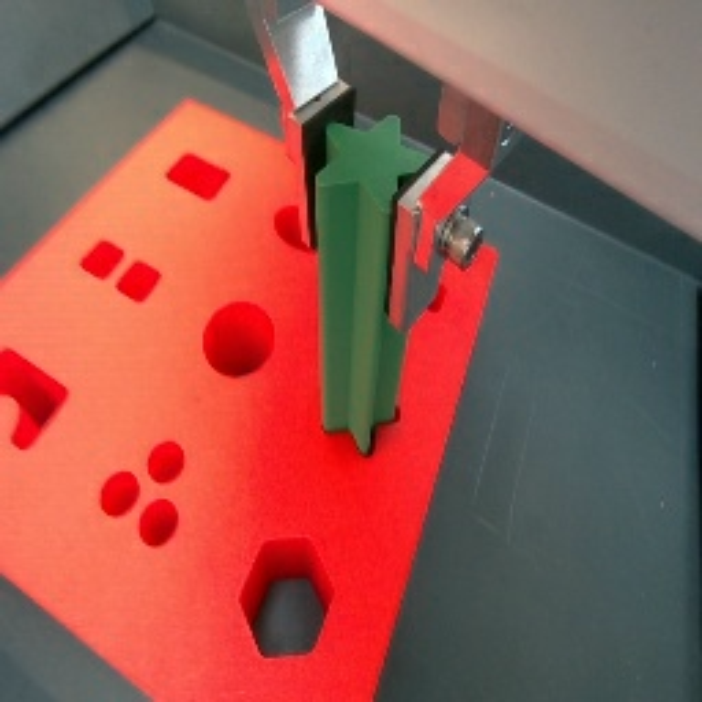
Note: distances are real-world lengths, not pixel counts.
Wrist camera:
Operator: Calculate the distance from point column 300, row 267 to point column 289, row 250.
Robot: around 11 mm
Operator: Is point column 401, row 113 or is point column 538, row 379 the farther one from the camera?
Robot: point column 401, row 113
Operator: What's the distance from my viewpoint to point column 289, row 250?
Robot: around 243 mm
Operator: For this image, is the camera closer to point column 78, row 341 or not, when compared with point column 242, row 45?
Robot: yes
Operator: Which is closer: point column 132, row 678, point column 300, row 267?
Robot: point column 132, row 678
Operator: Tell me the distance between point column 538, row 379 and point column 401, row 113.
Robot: around 210 mm
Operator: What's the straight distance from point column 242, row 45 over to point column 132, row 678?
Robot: around 403 mm
